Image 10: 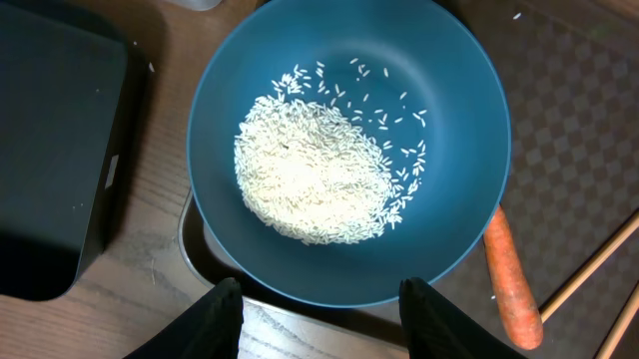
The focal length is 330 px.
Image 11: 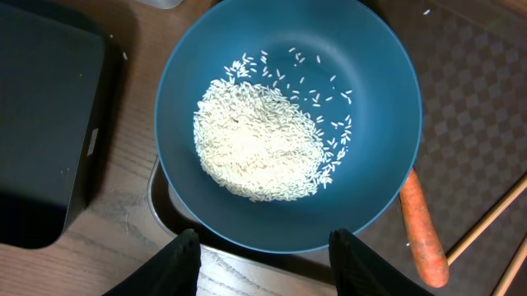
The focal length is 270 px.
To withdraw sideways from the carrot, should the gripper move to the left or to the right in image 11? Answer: Left.
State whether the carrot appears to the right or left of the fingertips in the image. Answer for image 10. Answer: Right.
